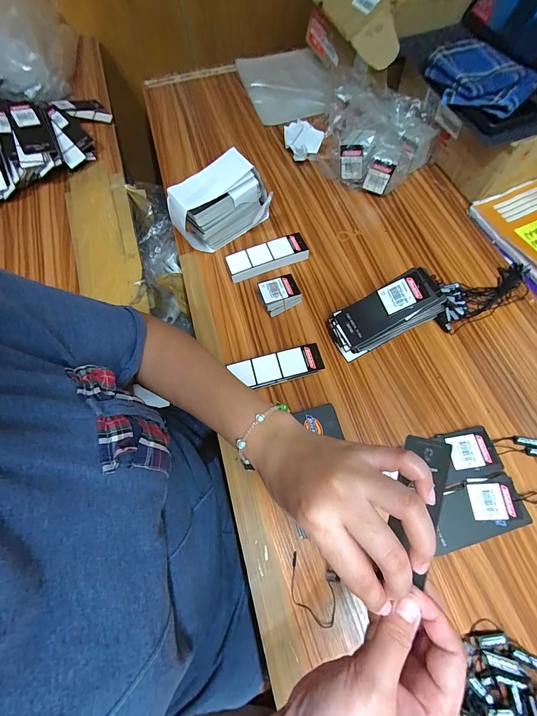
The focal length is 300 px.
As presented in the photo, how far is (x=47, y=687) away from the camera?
5.84 inches

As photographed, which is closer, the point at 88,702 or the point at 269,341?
the point at 88,702

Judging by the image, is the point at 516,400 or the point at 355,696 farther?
the point at 516,400

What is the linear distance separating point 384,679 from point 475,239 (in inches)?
21.00

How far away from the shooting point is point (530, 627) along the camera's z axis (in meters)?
0.29

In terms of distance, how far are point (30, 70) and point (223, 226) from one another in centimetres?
52.1

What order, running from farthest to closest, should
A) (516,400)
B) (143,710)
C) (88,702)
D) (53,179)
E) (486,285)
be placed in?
(53,179)
(486,285)
(516,400)
(143,710)
(88,702)

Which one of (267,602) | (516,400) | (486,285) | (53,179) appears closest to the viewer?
(267,602)

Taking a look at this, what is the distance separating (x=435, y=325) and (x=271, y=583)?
36.9 cm

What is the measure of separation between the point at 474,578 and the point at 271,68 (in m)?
0.96

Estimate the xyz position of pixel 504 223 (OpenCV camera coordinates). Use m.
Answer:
(0.362, -0.206, 0.467)

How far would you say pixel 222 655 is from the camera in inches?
14.35

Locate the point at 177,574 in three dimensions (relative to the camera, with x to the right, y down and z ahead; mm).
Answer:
(-83, 197, 278)

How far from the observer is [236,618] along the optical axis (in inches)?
14.98

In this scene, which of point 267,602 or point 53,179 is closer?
point 267,602

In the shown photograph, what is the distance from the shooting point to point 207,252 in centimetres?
48.4

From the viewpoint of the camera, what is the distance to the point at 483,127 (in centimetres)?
41.4

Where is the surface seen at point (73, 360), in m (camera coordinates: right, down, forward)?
(-0.149, 0.002, 0.234)

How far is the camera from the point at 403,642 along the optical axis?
0.579 feet

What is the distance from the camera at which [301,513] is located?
175 mm

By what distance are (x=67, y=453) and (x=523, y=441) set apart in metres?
0.44

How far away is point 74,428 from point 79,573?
3.32 inches

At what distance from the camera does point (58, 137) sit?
55.8 centimetres
